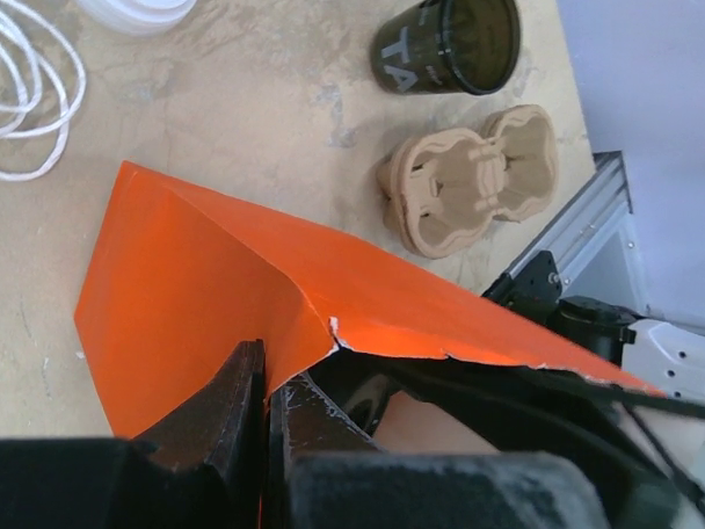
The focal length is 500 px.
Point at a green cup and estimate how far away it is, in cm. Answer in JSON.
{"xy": [445, 48], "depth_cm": 35.4}
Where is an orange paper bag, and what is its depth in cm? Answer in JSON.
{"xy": [217, 274], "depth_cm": 16.7}
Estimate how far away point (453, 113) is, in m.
0.503
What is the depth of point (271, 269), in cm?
13.8
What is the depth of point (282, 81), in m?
0.395
